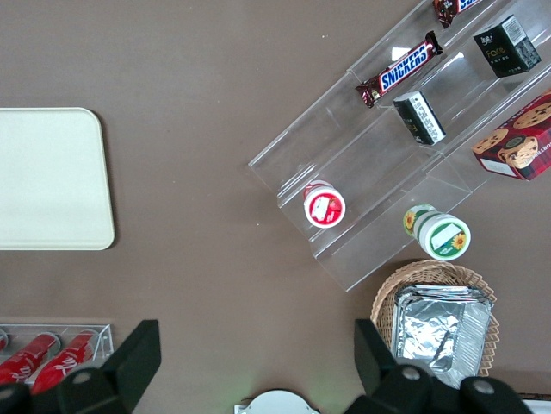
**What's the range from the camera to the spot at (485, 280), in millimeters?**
649mm.

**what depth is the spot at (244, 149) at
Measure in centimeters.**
59.8cm.

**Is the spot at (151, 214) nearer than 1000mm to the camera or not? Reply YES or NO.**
YES.

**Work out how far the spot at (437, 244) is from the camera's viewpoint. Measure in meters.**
0.382m.

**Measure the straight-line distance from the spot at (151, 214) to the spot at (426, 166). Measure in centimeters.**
49.6cm.

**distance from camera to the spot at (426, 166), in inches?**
22.8in.

